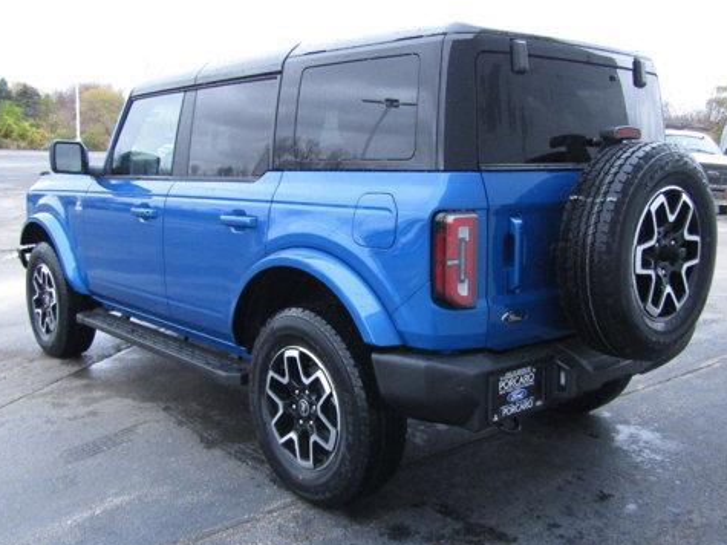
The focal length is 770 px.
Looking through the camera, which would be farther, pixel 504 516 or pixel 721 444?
pixel 721 444

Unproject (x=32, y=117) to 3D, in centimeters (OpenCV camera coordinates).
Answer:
(-2735, -1286, 6386)

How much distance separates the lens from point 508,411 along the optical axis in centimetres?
295

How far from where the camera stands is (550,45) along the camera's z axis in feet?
10.6

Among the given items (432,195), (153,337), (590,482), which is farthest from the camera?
(153,337)

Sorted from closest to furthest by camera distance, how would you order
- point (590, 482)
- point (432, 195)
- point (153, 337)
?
point (432, 195) → point (590, 482) → point (153, 337)

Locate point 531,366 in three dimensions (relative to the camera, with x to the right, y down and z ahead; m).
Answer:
(0.66, 0.37, 3.02)

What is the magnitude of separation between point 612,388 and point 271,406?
193 centimetres

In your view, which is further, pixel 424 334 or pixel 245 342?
pixel 245 342

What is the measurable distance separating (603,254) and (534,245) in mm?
289

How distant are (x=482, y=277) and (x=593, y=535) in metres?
1.19

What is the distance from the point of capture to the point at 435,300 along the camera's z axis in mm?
2856

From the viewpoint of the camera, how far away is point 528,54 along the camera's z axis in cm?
313

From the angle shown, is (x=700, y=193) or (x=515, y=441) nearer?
(x=700, y=193)

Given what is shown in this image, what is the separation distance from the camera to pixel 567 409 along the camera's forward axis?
176 inches

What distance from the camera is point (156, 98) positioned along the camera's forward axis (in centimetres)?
467

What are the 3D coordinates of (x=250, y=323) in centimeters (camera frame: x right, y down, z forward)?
(-57, 26, 390)

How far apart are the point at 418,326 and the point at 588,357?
2.72 feet

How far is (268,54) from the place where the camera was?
3.82 meters

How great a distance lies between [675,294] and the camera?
3225 mm

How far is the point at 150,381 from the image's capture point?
516 centimetres

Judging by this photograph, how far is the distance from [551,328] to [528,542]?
0.87 metres

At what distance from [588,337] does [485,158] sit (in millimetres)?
823
